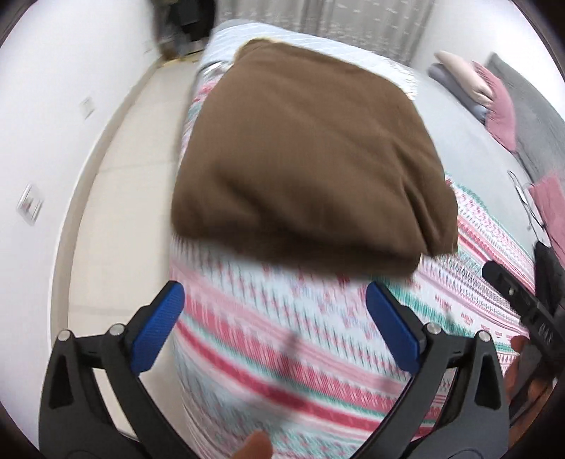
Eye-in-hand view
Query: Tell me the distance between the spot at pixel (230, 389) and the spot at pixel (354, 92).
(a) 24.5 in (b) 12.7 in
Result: b
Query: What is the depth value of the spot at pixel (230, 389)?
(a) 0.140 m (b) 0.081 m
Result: a
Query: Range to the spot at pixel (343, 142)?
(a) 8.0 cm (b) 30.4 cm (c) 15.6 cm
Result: c
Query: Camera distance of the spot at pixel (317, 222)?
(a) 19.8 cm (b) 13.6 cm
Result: b
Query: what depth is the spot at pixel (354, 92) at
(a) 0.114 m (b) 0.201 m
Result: b
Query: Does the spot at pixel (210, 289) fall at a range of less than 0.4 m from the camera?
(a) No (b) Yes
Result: b
